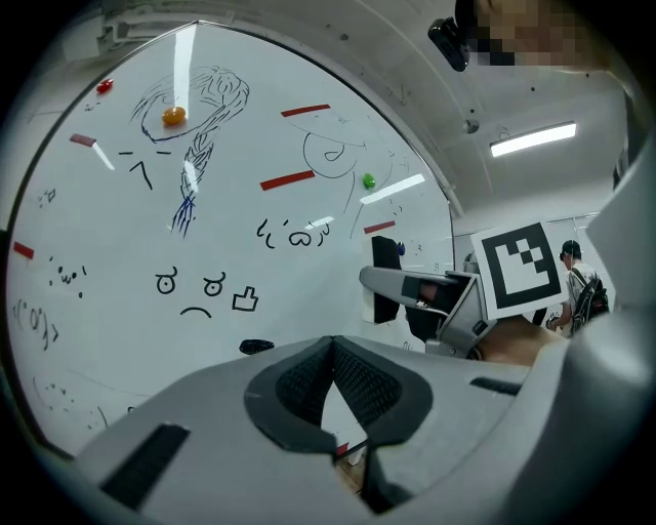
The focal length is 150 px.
In camera coordinates, the eraser located at 385,253 has a depth of 195 millimetres.
The camera depth at the spot at pixel 338,307 is 212 millimetres.
The camera depth at the spot at pixel 198,279 is 120 millimetres.
Checking the spot at pixel 238,170 against the spot at pixel 472,296, the farther from the camera turns out to be the spot at pixel 238,170.
In camera coordinates, the spot at pixel 284,237 has a depth of 174 millimetres.
The distance between the lens and the spot at pixel 250,274 is 150 millimetres.
As far as I can tell, the spot at pixel 281,240 is 172 millimetres from the camera.
